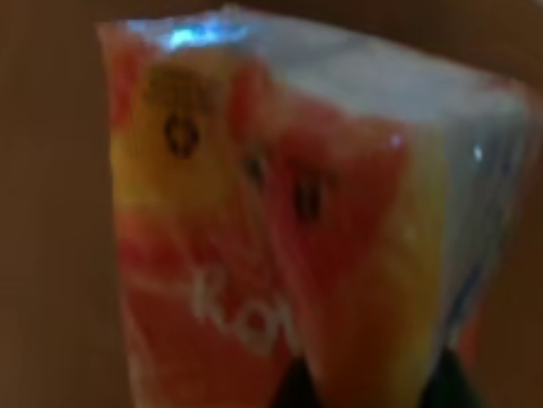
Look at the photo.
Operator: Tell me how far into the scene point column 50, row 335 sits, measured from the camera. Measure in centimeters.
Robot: 39.4
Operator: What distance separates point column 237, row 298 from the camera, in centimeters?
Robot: 11.7
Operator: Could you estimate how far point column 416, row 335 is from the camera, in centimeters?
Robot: 7.8
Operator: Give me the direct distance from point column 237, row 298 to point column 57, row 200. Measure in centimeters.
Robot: 29.6
